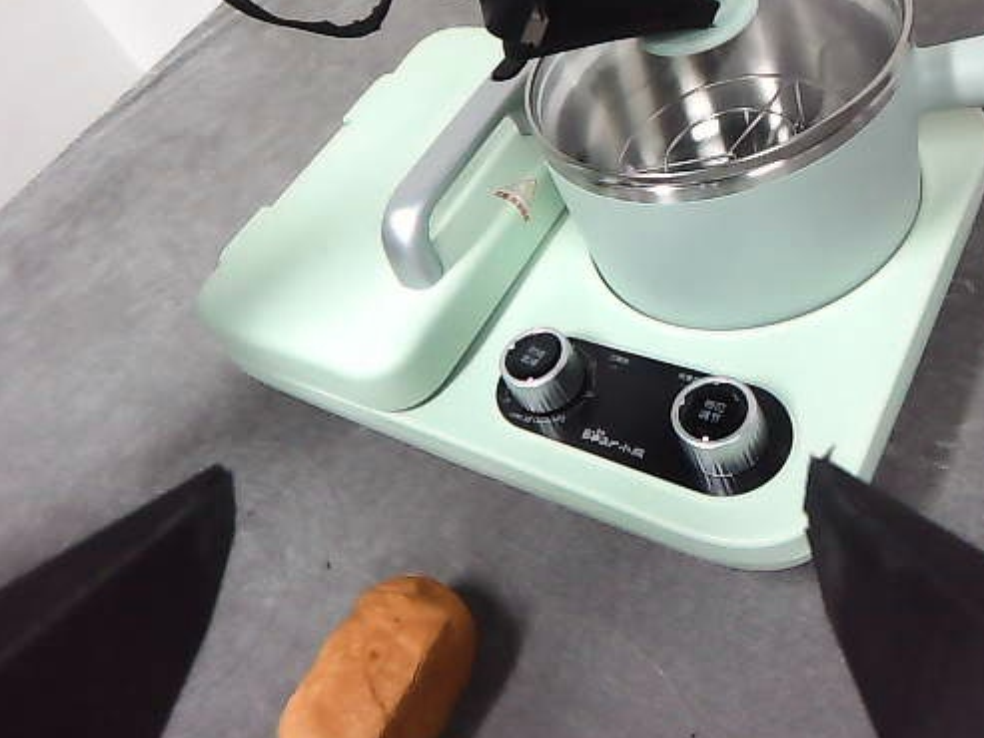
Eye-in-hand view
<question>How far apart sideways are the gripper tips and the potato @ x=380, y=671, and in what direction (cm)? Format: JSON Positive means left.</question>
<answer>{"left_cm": 5.4}</answer>
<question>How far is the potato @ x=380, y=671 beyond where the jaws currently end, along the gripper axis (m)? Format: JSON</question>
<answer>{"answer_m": 0.167}</answer>
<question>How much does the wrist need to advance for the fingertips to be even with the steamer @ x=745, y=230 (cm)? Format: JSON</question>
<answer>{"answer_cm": 21.9}</answer>
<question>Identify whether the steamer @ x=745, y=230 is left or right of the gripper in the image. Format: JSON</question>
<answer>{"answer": "right"}</answer>
